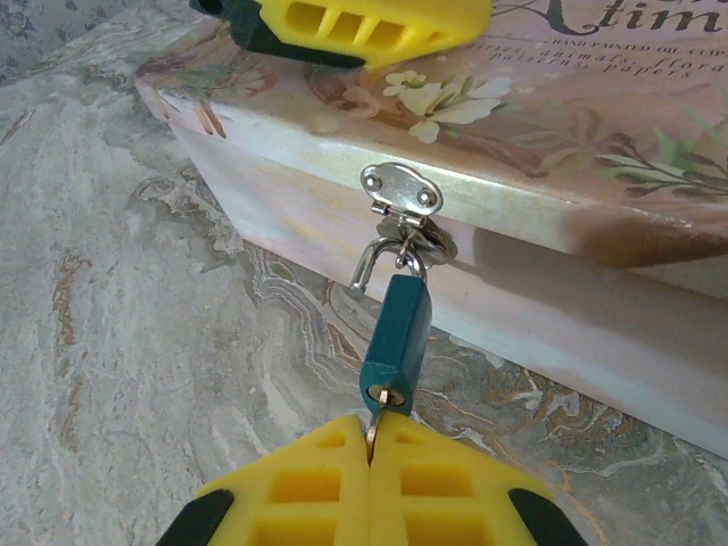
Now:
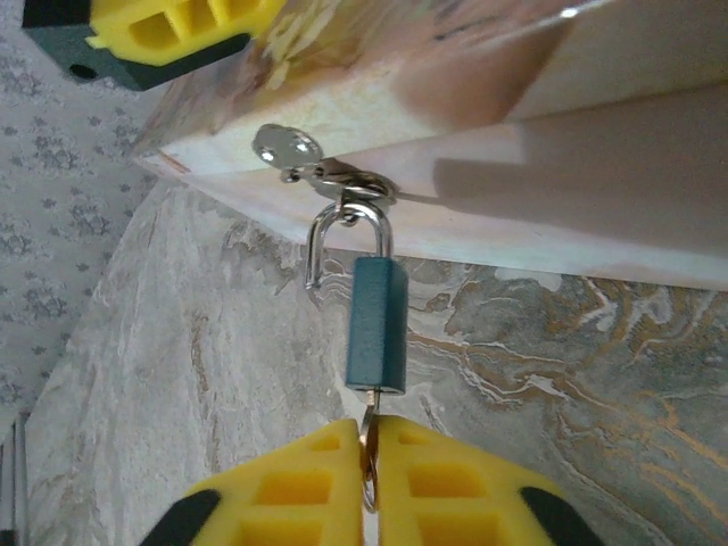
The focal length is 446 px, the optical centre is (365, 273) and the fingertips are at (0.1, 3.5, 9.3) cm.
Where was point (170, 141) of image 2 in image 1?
[230, 104]
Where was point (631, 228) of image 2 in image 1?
[604, 349]
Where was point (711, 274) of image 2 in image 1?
[621, 396]
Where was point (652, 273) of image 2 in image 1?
[578, 380]
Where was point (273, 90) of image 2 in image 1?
[421, 141]
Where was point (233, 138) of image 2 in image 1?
[343, 151]
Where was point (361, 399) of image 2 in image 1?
[291, 406]
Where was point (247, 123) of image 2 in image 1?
[377, 151]
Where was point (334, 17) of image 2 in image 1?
[493, 117]
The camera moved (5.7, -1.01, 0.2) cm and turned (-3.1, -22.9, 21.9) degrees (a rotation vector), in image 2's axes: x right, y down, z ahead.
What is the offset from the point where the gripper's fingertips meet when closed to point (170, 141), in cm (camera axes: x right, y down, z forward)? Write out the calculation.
In image 1: (230, 104)
Lens distortion: small
Corrected for the turn = (230, 104) rotated by (3.1, 22.9, -21.9) degrees = (352, 115)
Parallax in x = 352 - 170 = 182 px
Pixels from centre = 352 - 365 = -13 px
Depth = (focal length * move right - pixels from centre * move ahead) / parallax = (446 * 5.7 - (-13) * 0.2) / 182 = (2542.2 - (-2.6)) / 182 = 2544.8 / 182 = 14.0 cm
Right of the camera = (x - centre x) * depth / focal length = (170 - 365) * 14.0 / 446 = -6.1 cm
Down from the camera = (y - centre y) * depth / focal length = (141 - 273) * 14.0 / 446 = -4.1 cm
Offset = (right, down, depth) - fingertips = (-6.1, -4.1, 14.0) - (0.1, 3.5, 9.3) = (-6.2, -7.6, 4.7) cm
Would closing now pinch that exact spot? no
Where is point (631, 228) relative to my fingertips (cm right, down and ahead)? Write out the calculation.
In image 1: (604, 349)
Lens distortion: small
Corrected for the turn = (604, 349) rotated by (3.1, 22.9, -21.9) degrees = (925, 174)
Parallax in x = 925 - 631 = 294 px
Pixels from centre = 925 - 365 = 560 px
Depth = (focal length * move right - pixels from centre * move ahead) / parallax = (446 * 5.7 - 560 * 0.2) / 294 = (2542.2 - 112) / 294 = 2430.2 / 294 = 8.3 cm
Right of the camera = (x - centre x) * depth / focal length = (631 - 365) * 8.3 / 446 = 5.0 cm
Down from the camera = (y - centre y) * depth / focal length = (228 - 273) * 8.3 / 446 = -0.8 cm
Offset = (right, down, depth) - fingertips = (5.0, -0.8, 8.3) - (0.1, 3.5, 9.3) = (4.9, -4.3, -1.0) cm
Would closing now pinch that exact spot? no
